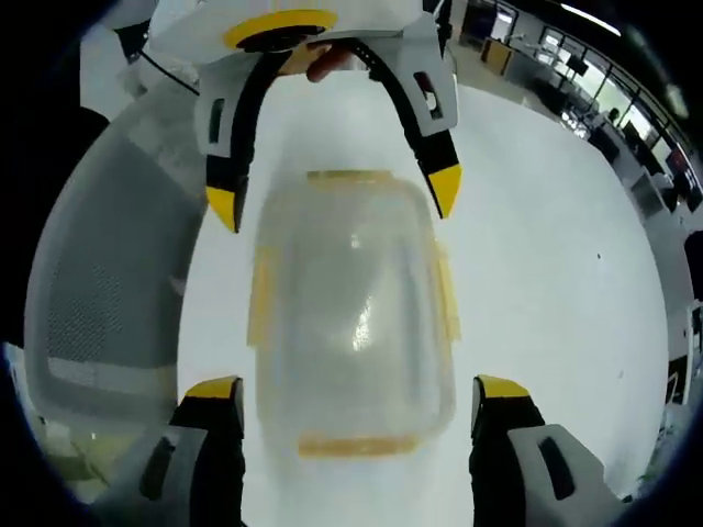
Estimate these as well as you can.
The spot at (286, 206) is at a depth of 23.6 centimetres.
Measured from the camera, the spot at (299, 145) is 27.8 centimetres away.
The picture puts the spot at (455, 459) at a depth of 14.2 centimetres.
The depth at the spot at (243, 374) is 17.2 centimetres.
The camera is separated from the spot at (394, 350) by 18.3 centimetres.
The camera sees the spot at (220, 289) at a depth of 20.1 centimetres.
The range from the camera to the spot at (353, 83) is 36.6 centimetres.
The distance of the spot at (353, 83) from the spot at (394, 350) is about 48.6 centimetres.
